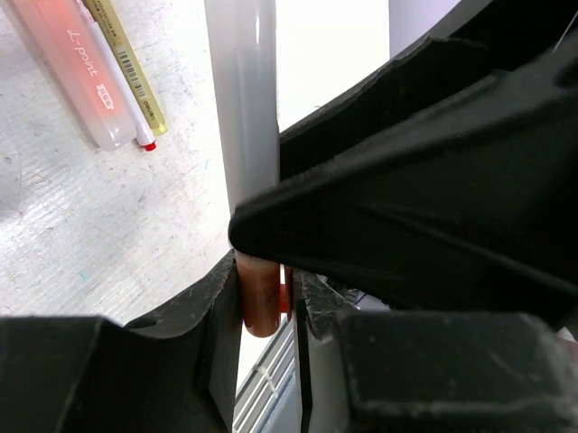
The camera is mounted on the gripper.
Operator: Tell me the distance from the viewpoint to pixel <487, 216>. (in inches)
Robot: Pixel <487, 216> sits about 2.8 in away.
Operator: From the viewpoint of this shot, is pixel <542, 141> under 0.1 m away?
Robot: yes
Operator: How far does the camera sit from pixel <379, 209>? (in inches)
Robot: About 3.0 in.
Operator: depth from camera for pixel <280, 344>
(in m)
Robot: The depth is 0.437 m.
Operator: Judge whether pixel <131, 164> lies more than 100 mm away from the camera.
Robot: yes
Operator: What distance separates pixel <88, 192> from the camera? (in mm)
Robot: Pixel <88, 192> sits about 195 mm away.
